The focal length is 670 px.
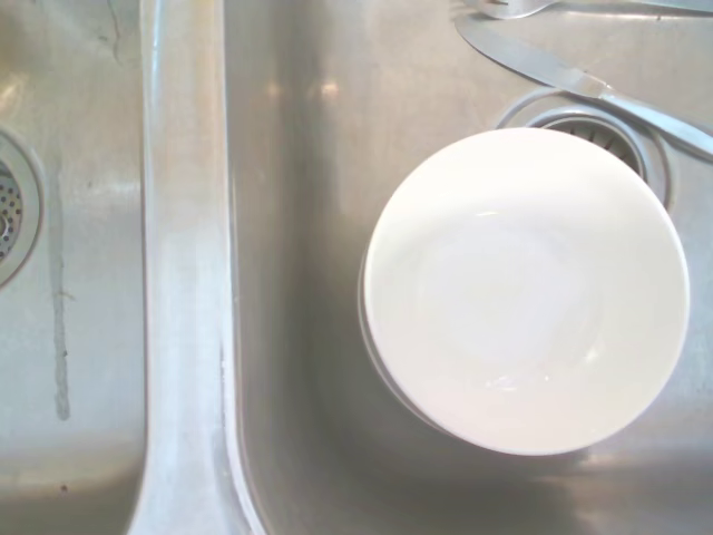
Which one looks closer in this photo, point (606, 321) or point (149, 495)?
point (149, 495)

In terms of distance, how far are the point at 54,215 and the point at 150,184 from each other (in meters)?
0.22

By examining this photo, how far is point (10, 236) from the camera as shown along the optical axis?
1.395 ft

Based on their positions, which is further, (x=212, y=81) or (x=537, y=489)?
(x=537, y=489)

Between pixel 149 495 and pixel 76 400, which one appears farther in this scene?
pixel 76 400

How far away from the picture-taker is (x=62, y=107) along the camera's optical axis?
429 millimetres

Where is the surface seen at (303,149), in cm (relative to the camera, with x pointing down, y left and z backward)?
(-7.4, 3.8, -40.7)

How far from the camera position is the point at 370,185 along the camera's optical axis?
421 millimetres

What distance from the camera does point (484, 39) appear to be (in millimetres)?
424

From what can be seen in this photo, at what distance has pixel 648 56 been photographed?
16.77 inches

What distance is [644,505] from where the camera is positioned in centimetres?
39.8

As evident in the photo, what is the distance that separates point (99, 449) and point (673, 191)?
392mm

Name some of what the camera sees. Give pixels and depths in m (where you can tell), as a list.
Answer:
- white bowl (524,290)
- divider (184,280): 0.240 m

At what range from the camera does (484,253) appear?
0.33 m

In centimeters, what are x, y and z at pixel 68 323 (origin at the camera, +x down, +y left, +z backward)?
(3.3, 18.7, -42.3)

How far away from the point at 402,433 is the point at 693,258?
0.21 m

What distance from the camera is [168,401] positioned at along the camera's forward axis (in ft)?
0.77

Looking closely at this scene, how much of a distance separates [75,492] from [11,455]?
0.05 m
